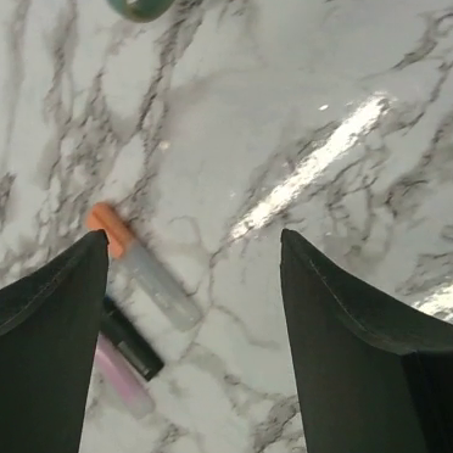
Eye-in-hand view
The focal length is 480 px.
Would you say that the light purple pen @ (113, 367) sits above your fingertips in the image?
No.
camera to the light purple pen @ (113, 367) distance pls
40 centimeters.
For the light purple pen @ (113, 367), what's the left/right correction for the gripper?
Left: 8 centimeters.
